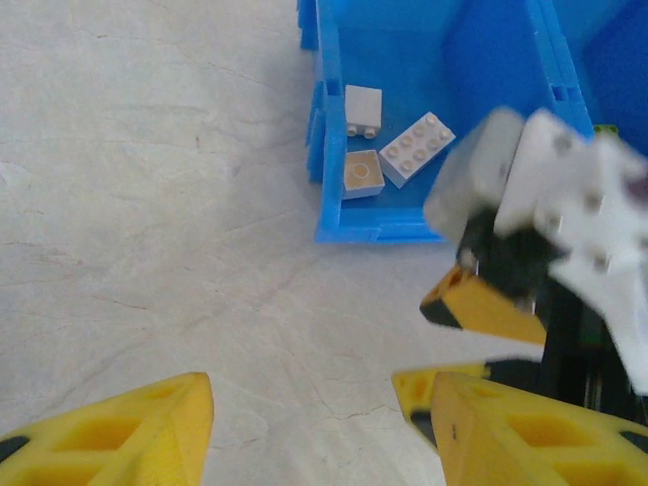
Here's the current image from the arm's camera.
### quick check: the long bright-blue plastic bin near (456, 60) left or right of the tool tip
Right!

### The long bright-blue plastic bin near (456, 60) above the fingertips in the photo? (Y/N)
Y

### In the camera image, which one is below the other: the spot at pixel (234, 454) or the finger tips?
The spot at pixel (234, 454)

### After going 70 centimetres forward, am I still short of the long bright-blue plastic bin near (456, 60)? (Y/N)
N

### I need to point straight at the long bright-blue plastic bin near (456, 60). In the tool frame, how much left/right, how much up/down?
12.7 centimetres right and 6.5 centimetres up

